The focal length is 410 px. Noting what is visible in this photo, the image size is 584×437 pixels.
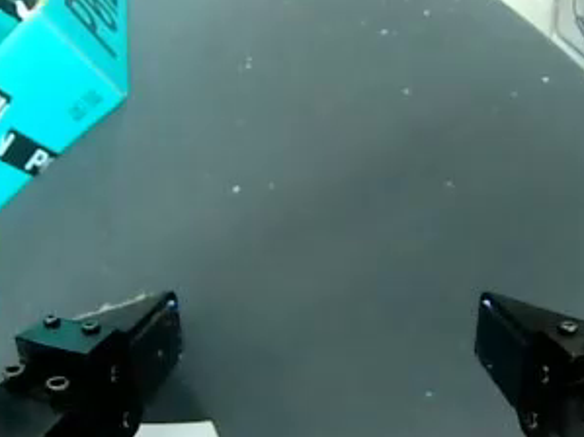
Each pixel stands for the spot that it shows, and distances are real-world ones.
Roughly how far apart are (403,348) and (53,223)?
38.6 cm

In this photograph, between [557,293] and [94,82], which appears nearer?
[557,293]

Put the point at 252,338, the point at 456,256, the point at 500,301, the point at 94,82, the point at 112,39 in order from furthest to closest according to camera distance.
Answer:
the point at 112,39 → the point at 94,82 → the point at 252,338 → the point at 456,256 → the point at 500,301

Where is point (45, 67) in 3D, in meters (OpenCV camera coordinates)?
(-0.267, -0.149, 0.362)

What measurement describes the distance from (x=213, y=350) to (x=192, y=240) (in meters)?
0.090

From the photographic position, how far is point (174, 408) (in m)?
0.272

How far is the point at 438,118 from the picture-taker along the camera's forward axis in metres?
0.274

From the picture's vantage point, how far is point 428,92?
285 mm

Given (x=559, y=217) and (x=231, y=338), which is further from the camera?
(x=231, y=338)

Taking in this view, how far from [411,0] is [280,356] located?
1.044 ft

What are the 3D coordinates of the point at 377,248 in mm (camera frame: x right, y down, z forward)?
(54, 20, 258)

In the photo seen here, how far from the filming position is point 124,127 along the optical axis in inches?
16.63

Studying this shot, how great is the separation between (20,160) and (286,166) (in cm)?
36.8

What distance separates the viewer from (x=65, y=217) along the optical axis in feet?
1.337

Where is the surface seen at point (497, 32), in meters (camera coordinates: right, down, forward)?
(0.166, -0.148, 0.280)

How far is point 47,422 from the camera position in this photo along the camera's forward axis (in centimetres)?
5.5

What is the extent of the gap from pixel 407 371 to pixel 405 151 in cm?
14.7

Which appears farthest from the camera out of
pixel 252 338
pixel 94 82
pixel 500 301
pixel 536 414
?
pixel 94 82

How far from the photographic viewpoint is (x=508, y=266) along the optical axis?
21.9 cm

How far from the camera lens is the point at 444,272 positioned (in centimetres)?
23.5

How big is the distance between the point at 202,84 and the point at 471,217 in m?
0.289

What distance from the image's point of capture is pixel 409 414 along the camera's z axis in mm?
212
